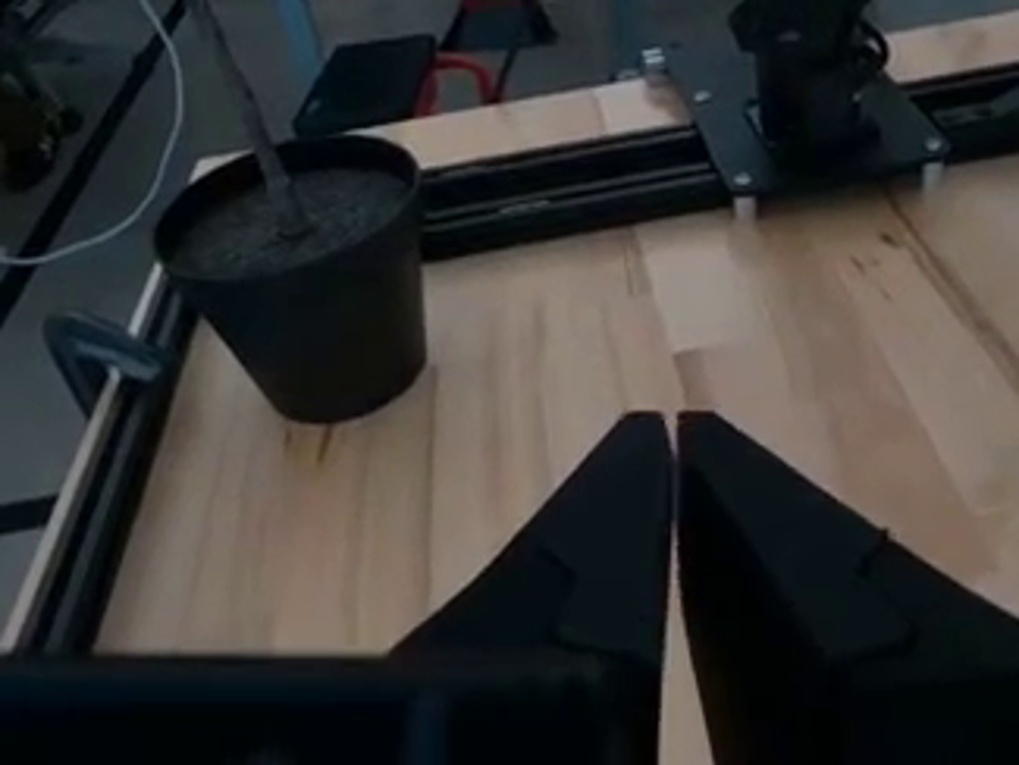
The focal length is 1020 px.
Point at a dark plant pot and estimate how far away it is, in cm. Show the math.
Pixel: (315, 318)
Opposite edges: (178, 286), (419, 276)
Size in pixels = sqrt((419 - 178)^2 + (286 - 276)^2) = 241 px
Real size ≈ 10.1 cm
Depth = focal length * real size / size in pixels = 1020 * 10.1 / 241 = 42.7 cm
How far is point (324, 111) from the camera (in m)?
1.959
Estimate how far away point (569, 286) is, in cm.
53.8
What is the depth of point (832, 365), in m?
0.461
